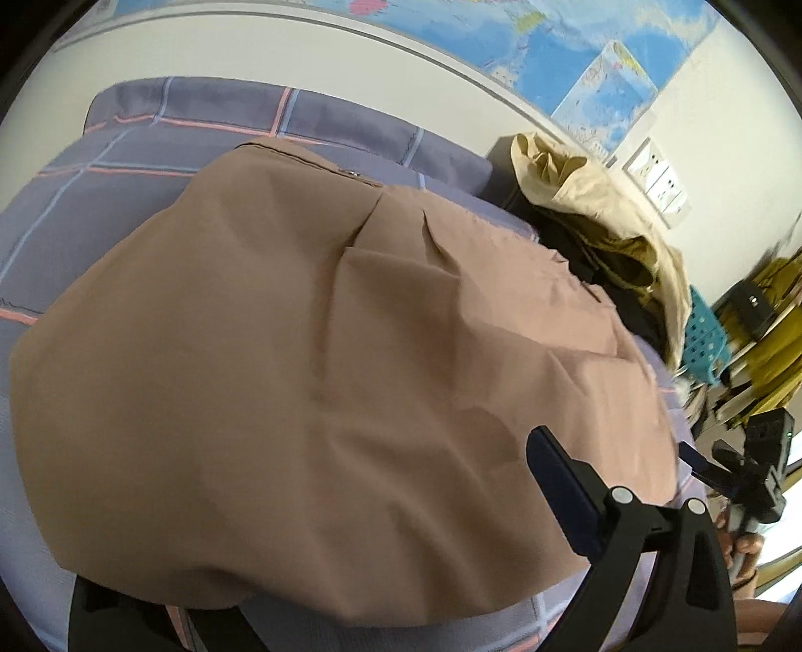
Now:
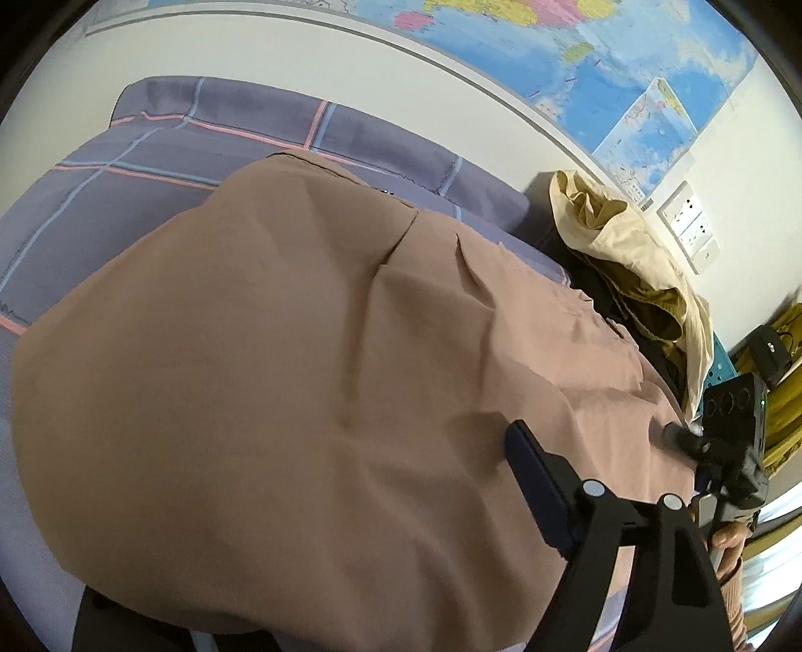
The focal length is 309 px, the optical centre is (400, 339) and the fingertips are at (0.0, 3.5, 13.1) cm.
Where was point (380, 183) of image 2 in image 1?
[345, 162]
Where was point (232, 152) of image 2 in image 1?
[204, 142]
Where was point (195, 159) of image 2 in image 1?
[170, 152]
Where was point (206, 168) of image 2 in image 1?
[182, 158]
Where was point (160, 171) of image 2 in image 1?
[139, 165]
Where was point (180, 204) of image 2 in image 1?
[160, 194]
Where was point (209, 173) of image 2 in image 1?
[185, 162]
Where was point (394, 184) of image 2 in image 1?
[359, 161]
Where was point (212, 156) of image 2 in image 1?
[186, 148]
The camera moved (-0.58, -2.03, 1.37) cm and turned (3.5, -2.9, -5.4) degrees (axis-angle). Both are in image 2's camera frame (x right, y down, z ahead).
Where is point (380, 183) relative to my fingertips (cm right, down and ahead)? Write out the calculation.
In image 1: (345, 162)
Lens distortion: too large to triangulate
Depth ~ 27.5 cm
Right of the camera ~ -2.0 cm
Down from the camera ~ -15.3 cm
Offset = (right, down, depth) - fingertips = (-2.0, -15.3, 27.5) - (0.0, 3.5, 13.1) = (-2.0, -18.8, 14.4) cm
Between the fingers? no
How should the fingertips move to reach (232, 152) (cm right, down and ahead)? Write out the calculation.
In image 1: (204, 142)
Lens distortion: too large to triangulate
Depth ~ 21.1 cm
Right of the camera ~ -15.2 cm
Down from the camera ~ -16.9 cm
Offset = (right, down, depth) - fingertips = (-15.2, -16.9, 21.1) - (0.0, 3.5, 13.1) = (-15.2, -20.4, 8.0) cm
Between the fingers? no
